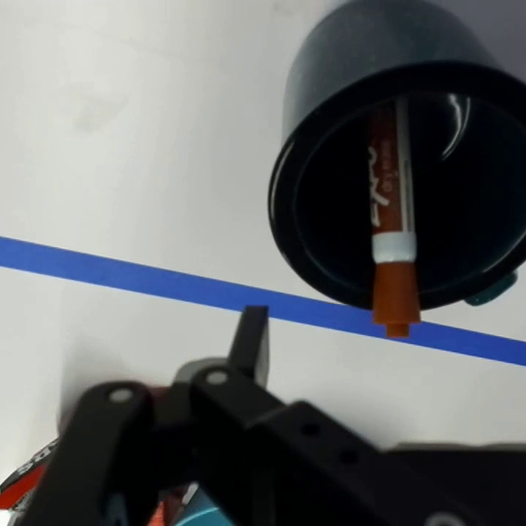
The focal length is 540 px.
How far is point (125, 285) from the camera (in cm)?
33.9
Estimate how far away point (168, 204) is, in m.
0.30
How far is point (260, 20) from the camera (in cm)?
23.8
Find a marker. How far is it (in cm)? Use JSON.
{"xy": [397, 311], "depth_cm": 20.3}
